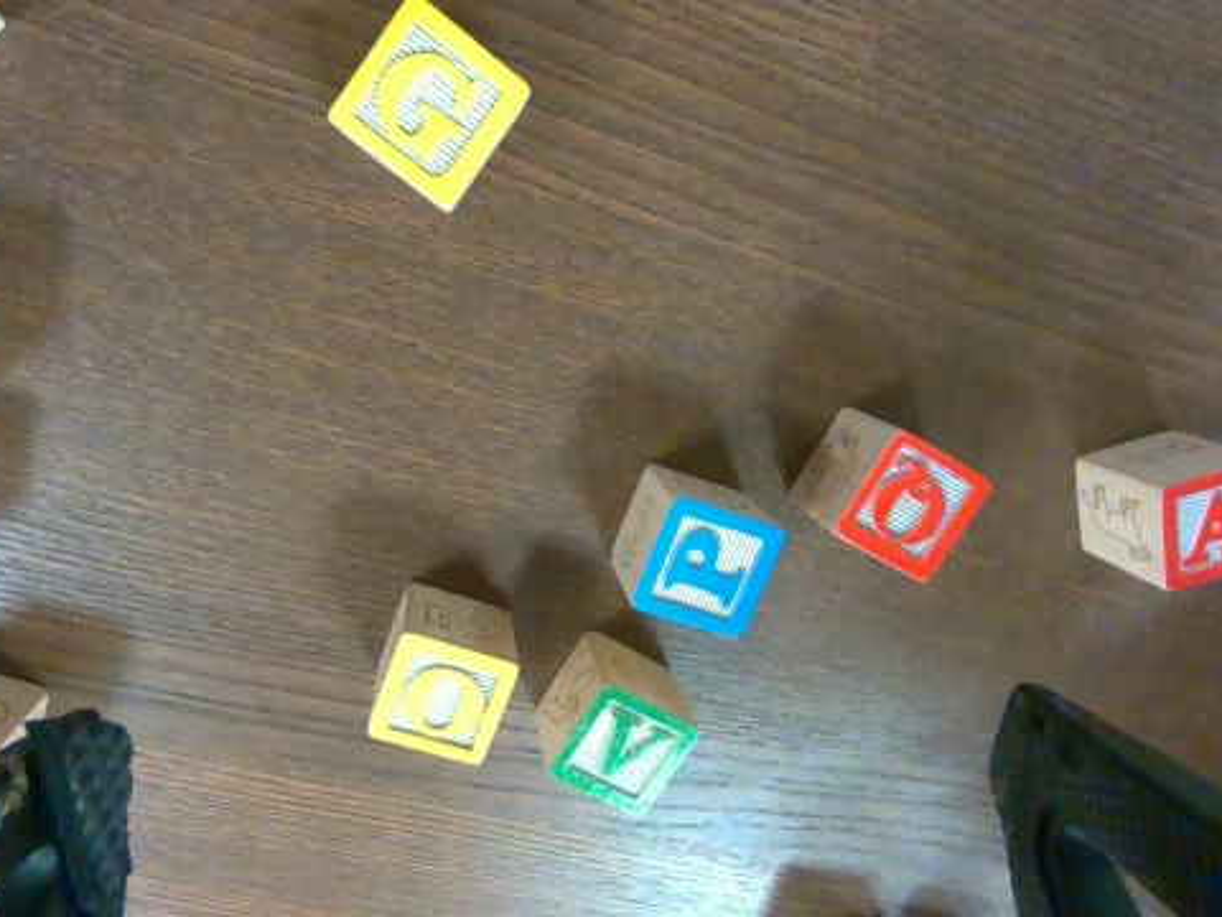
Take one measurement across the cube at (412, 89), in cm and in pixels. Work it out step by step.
True size ~ 3.0 cm
Edge pixels: (369, 57), (492, 148)
Apparent size = sqrt((492 - 369)**2 + (148 - 57)**2) = 153 px
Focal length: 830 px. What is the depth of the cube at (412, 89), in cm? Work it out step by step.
Distance from the camera = focal length * true size / apparent size = 830 * 3.0 / 153 = 16.3 cm
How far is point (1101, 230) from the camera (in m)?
0.220
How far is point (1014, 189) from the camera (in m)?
0.215
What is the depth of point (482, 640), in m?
0.209
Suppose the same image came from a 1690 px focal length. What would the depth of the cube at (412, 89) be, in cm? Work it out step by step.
Distance from the camera = focal length * true size / apparent size = 1690 * 3.0 / 153 = 33.1 cm
